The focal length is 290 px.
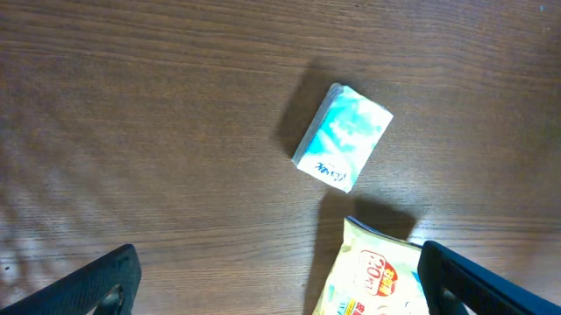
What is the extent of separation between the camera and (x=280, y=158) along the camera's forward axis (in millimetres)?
248

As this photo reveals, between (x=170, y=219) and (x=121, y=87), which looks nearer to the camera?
(x=121, y=87)

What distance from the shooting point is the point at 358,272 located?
0.245m

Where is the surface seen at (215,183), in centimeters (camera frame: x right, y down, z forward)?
(-5.6, 2.1, 24.3)

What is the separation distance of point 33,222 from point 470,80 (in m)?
0.395

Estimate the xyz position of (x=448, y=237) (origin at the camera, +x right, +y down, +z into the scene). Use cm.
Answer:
(17.8, 8.4, 30.1)

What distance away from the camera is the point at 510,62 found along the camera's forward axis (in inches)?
10.48

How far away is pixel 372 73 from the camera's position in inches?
9.64

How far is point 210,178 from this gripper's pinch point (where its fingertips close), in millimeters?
158

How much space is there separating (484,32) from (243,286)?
323 millimetres

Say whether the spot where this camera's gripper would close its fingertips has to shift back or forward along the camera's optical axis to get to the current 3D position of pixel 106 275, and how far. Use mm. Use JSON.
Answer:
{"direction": "back", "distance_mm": 17}

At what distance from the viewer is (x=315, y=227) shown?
269 mm

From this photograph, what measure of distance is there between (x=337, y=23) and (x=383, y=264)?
20.3 cm

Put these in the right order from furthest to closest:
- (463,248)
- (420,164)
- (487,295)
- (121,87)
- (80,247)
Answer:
(463,248)
(420,164)
(80,247)
(121,87)
(487,295)

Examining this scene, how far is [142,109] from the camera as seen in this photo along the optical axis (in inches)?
8.62

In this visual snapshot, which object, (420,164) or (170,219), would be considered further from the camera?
(420,164)

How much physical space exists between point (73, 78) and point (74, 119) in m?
0.030

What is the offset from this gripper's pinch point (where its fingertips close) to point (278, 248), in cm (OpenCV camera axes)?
(-0.2, 5.2, 17.2)

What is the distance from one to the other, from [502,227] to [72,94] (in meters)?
0.430

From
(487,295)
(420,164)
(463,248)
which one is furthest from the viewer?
(463,248)

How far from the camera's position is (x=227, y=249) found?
0.849 feet

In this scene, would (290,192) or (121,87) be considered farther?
(290,192)

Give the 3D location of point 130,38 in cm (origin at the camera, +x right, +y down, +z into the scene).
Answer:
(-11.1, -8.8, 20.7)

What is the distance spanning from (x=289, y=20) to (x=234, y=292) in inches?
9.72

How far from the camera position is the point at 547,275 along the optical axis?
340 mm

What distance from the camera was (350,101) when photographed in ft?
0.714

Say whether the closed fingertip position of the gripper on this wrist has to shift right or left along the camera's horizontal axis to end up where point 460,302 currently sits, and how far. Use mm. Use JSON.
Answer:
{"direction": "right", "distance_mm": 51}
